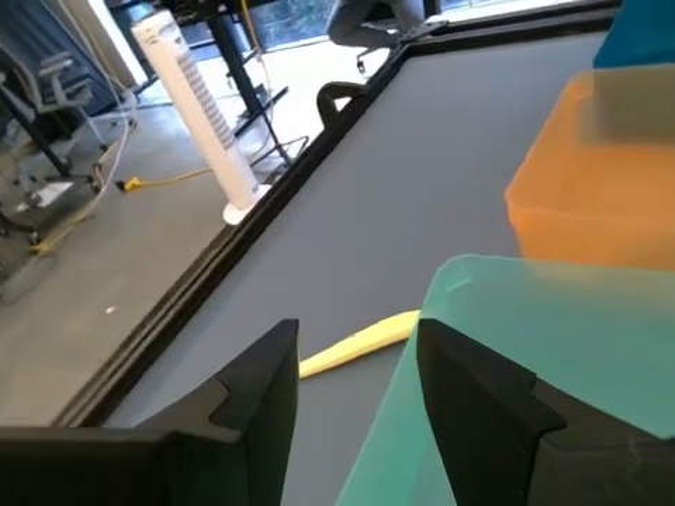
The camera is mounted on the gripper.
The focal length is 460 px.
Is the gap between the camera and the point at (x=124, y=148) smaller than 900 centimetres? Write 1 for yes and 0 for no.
1
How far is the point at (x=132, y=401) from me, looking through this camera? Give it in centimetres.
36.2 centimetres
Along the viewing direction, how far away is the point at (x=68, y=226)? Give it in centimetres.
277.9 centimetres
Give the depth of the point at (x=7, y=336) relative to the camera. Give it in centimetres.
211.3 centimetres
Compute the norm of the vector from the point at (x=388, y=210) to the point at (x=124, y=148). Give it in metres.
3.656 metres
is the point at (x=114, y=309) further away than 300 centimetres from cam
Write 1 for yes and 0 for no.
0
